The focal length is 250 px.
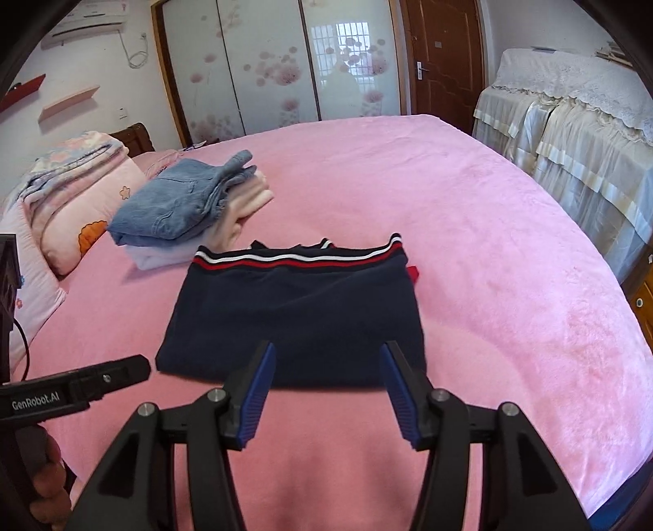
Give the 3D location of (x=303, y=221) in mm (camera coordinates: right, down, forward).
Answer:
(-45, -108, 440)

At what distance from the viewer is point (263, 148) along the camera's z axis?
37.08 inches

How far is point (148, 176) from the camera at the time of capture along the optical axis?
107.1cm

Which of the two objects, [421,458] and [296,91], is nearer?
[421,458]

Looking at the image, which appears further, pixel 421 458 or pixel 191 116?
pixel 191 116

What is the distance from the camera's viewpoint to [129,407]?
211mm

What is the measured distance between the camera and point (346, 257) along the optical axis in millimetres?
317

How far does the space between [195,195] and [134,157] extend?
61.53 inches

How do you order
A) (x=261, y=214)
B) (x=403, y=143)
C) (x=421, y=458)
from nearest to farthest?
(x=421, y=458) < (x=261, y=214) < (x=403, y=143)

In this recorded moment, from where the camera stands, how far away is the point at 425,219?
0.391m

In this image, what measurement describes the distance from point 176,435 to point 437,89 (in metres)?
3.011

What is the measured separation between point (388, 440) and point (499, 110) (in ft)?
5.975

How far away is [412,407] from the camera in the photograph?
72mm

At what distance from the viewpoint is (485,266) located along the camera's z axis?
293 mm

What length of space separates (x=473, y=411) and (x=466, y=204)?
1.457ft

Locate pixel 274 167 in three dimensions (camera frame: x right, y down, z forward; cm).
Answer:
(-16.4, -35.3, 70.5)

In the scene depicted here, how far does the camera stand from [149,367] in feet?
0.433
